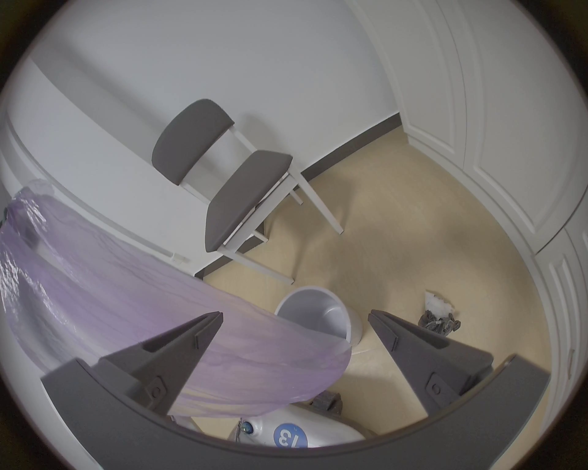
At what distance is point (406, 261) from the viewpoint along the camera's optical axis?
19.13 inches

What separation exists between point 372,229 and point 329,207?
0.284 meters

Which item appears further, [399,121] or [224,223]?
[399,121]

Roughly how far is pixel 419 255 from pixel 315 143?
0.796 meters

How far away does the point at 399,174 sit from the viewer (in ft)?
2.134

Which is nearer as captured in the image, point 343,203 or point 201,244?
point 343,203

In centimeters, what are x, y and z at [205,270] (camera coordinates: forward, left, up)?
(122.3, 75.0, -28.9)

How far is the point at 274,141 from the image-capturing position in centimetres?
81.7

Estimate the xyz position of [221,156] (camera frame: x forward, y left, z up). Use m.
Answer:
(0.829, 0.425, 0.469)

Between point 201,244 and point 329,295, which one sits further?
point 201,244

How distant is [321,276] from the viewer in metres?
0.671

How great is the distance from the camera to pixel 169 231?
0.851 metres

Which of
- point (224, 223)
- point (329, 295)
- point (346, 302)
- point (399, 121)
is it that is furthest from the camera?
point (399, 121)

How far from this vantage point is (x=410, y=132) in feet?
1.903

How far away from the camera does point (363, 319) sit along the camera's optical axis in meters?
0.488

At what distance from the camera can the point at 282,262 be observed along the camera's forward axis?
33.38 inches

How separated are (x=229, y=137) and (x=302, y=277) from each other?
837 mm

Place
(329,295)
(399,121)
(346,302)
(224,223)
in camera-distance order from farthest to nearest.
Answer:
(399,121), (346,302), (224,223), (329,295)

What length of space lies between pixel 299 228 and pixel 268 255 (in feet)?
0.822

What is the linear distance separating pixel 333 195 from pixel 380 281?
524mm

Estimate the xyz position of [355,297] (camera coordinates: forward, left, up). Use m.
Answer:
(0.542, -0.228, -0.227)

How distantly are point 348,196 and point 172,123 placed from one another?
891 mm

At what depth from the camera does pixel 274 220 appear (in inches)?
42.15
